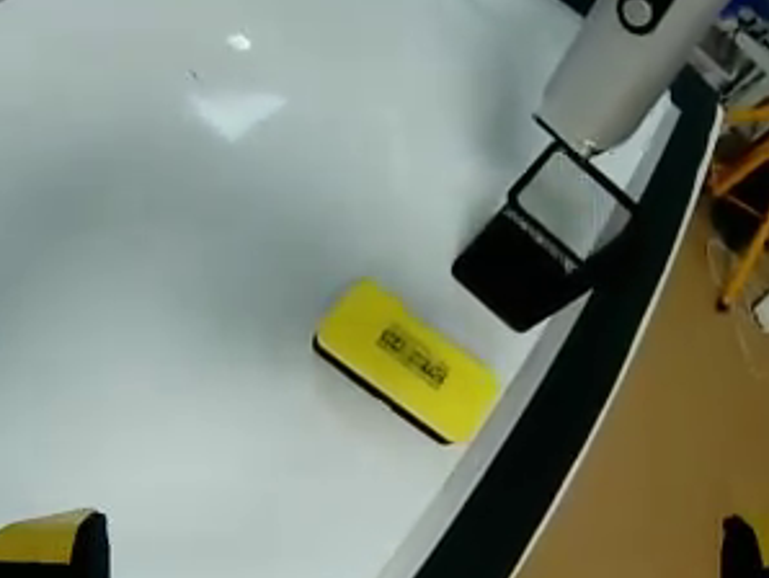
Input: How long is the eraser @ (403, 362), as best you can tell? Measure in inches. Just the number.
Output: 4.5
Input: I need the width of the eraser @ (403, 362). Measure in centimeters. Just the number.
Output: 5.3
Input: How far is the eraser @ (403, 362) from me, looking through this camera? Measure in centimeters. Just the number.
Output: 31.7
